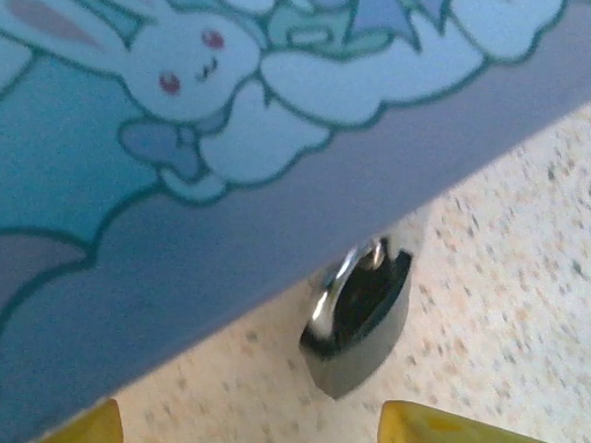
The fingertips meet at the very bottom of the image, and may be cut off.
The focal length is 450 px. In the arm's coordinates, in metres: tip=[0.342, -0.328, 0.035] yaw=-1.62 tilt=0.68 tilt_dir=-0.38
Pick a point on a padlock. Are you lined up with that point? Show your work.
Padlock: pixel (359, 324)
Spot straight below the gripper: (228, 409)
Gap right in the picture ≈ 0.025 m
Gap up in the picture ≈ 0.020 m
Picture right, in the arm's axes = (cos(yaw), sin(yaw)) = (cos(-1.62), sin(-1.62)) = (-0.049, -0.999)
Picture up, in the arm's axes = (-sin(yaw), cos(yaw)) = (0.999, -0.049)
Move = gap right × picture right + gap up × picture up = 0.025 × (-0.049, -0.999) + 0.020 × (0.999, -0.049) = (0.019, -0.026) m
Target = tip + move = (0.342, -0.328) + (0.019, -0.026) = (0.361, -0.354) m
Distance to move = √(0.019² + (-0.026)²) = 0.032 m
Lined up (within 0.02 m)? 0.032 ≥ 0.02, so no
